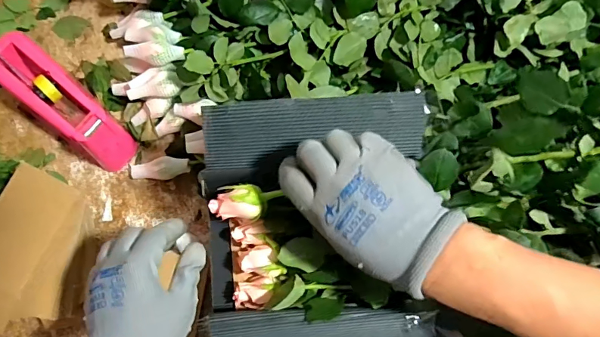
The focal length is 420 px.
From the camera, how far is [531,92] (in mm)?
501

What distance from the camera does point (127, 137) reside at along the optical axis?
56.3 centimetres

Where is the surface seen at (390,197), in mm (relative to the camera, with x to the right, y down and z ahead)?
(64, 22, 323)

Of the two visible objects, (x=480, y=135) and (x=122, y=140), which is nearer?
(x=480, y=135)

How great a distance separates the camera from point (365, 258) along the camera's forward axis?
32.6 centimetres

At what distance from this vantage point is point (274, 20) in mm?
563

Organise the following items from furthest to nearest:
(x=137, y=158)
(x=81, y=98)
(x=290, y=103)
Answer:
(x=137, y=158), (x=81, y=98), (x=290, y=103)

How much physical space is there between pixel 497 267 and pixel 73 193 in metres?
0.417

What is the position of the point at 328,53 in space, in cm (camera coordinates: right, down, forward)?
(3.3, -14.8, 57.1)

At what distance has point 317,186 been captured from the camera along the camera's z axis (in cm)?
33.3

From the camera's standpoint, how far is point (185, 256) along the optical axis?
365mm

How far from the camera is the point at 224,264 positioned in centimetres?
44.7

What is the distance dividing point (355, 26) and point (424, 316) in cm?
36.2

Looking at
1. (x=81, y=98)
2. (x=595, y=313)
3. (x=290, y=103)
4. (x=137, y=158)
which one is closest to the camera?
(x=595, y=313)

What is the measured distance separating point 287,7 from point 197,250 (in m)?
0.349

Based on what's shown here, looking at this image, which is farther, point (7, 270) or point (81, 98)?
point (81, 98)

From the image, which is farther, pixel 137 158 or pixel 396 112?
pixel 137 158

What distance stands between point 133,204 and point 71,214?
12.4 centimetres

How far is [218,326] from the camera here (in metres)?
0.389

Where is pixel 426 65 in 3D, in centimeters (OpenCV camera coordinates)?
(16.2, -13.6, 60.7)

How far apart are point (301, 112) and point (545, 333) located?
0.250 meters

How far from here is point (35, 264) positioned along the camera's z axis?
1.394 ft

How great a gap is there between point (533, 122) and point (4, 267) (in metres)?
0.529
